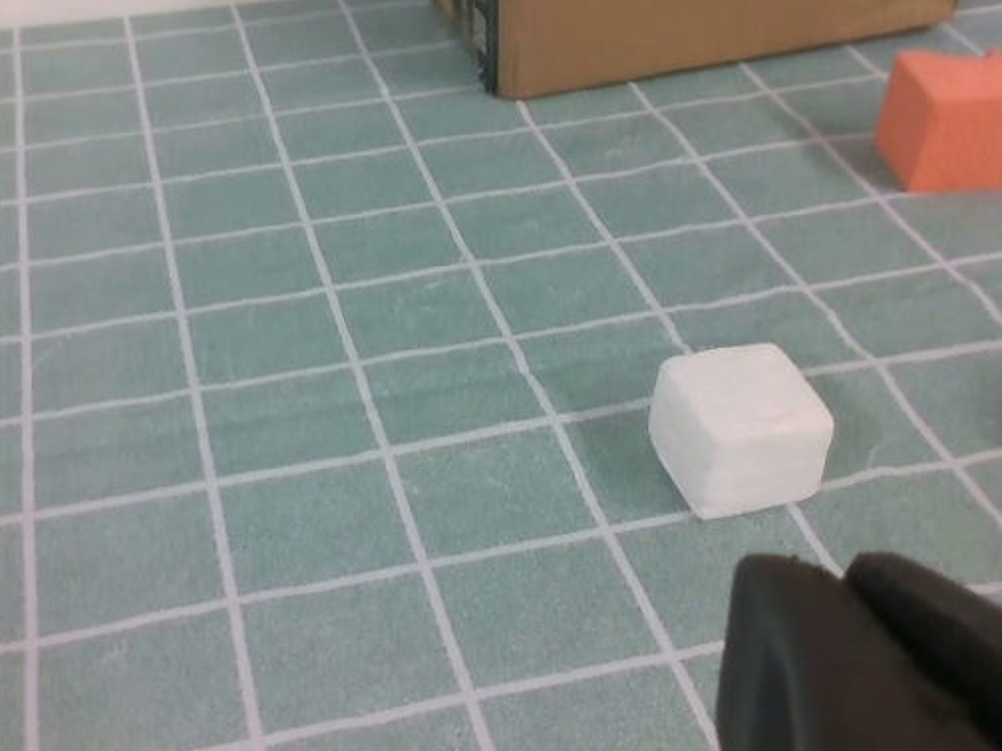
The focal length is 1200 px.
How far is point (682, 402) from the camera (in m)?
0.32
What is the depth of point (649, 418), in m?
0.35
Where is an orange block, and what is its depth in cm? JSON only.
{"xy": [945, 120], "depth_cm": 41.1}
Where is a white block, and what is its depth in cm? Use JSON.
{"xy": [742, 426], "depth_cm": 30.6}
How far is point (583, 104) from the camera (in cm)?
49.0
